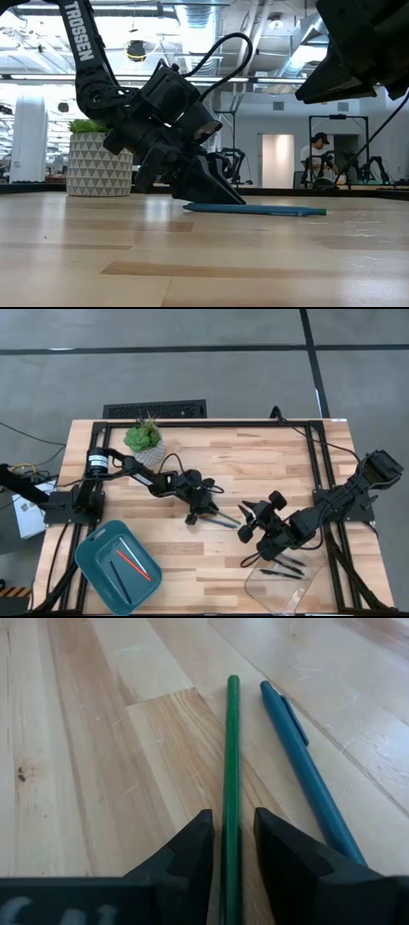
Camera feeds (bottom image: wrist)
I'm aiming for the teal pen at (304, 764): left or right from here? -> Easy: right.
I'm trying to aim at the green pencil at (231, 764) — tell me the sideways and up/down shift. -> 1 millimetre left and 24 millimetres up to line up with the green pencil at (231, 764).
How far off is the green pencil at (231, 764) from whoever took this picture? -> The camera is 101 millimetres from the green pencil at (231, 764).
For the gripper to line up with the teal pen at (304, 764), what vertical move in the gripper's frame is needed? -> Offset is 25 millimetres up.
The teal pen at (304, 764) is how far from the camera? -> 98 millimetres, roughly.
